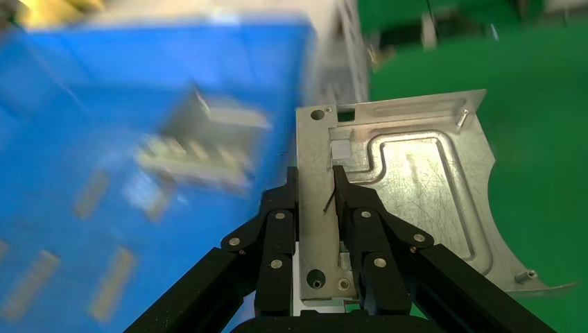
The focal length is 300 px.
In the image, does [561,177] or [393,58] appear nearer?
[561,177]

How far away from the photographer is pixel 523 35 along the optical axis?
624mm

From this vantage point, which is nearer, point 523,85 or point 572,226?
point 572,226

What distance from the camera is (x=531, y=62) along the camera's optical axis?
57.6 cm

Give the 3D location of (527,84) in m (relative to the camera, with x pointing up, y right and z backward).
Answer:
(0.156, 0.425, -0.546)

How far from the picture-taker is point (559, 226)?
39.6cm

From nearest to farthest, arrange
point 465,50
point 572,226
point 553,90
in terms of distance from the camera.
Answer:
point 572,226, point 553,90, point 465,50

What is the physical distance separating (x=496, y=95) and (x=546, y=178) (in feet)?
0.63

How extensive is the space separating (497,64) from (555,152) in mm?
234

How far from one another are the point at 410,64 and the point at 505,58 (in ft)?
0.59

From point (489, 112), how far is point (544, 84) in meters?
0.11

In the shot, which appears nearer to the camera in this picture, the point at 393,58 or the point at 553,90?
the point at 553,90

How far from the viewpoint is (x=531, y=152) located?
0.47 meters

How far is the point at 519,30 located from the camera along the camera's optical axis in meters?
0.63

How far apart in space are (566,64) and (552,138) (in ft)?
0.61

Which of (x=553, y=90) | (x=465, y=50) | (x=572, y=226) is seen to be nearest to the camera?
(x=572, y=226)

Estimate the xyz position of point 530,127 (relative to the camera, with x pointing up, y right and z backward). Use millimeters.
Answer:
(70, 389, -494)

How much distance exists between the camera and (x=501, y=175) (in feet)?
1.51

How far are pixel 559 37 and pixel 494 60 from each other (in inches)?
4.79

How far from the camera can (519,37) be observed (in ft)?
2.05

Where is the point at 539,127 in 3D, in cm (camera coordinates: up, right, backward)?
(7.0, 40.1, -48.8)

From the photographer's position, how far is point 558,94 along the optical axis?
0.52 meters

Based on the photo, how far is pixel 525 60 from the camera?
583mm
